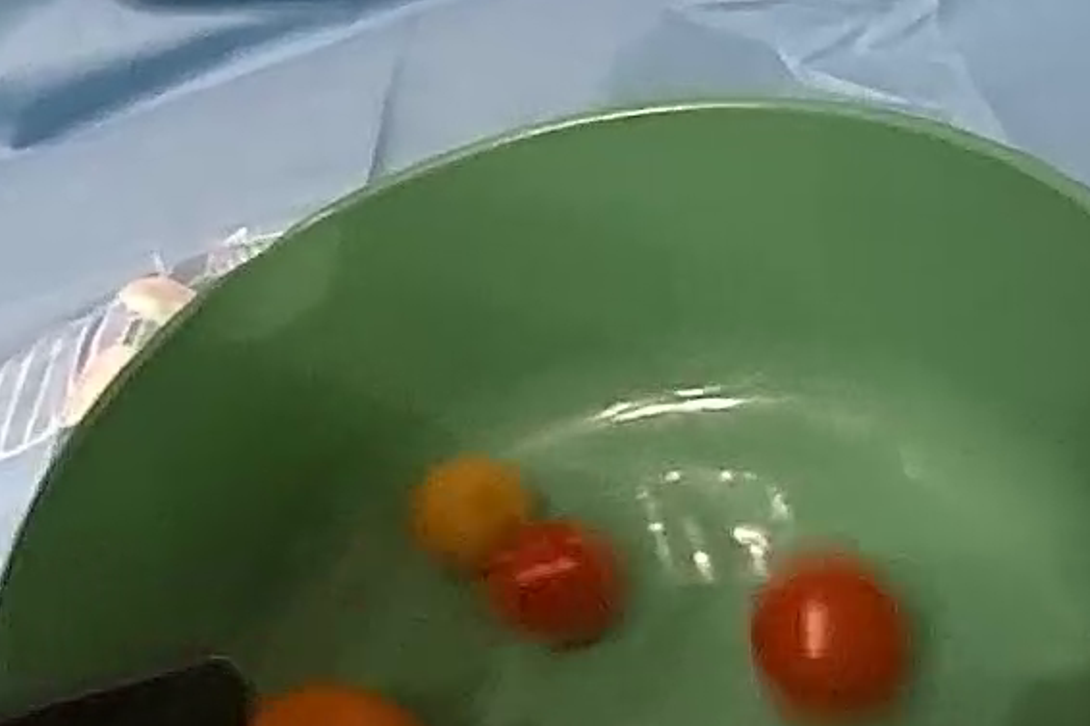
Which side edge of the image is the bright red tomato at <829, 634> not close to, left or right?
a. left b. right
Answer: a
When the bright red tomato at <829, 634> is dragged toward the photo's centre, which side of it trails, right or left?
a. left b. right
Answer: b
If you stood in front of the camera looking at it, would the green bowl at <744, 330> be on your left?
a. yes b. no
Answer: a
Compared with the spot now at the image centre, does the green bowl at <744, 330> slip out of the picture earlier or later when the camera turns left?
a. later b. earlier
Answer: b
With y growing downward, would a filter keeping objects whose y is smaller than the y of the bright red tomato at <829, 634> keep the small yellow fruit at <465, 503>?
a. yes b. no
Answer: a
